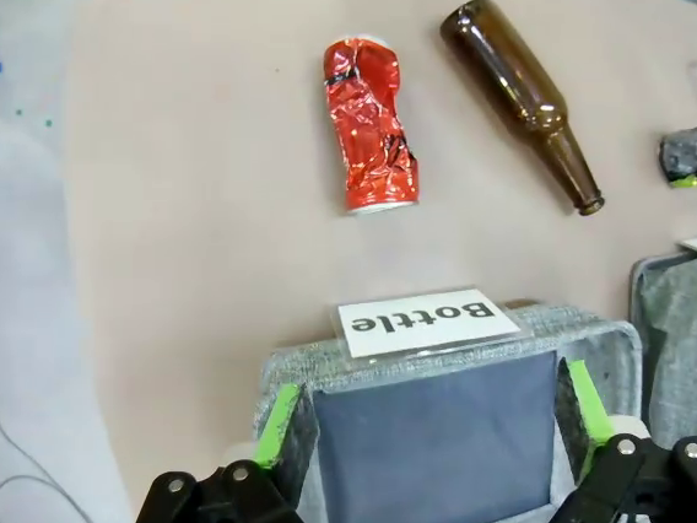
Input: Need depth of the red can located at (372, 125) from the camera. (Unit: cm) A rough figure will do.
Output: roughly 29 centimeters
Input: Need depth of point (247, 489) from the camera. (Unit: cm) A rough figure will do.
Output: roughly 9 centimeters
Input: Need depth of point (275, 328) from the camera. (Unit: cm) A rough figure will do.
Output: roughly 32 centimeters
Input: Need depth of point (679, 69) from the camera. (Unit: cm) A rough figure will do.
Output: roughly 40 centimeters
Input: Need depth of point (182, 413) from the camera. (Unit: cm) A rough figure will do.
Output: roughly 31 centimeters
Input: Need depth of point (469, 262) from the camera. (Unit: cm) A rough figure will do.
Output: roughly 35 centimeters
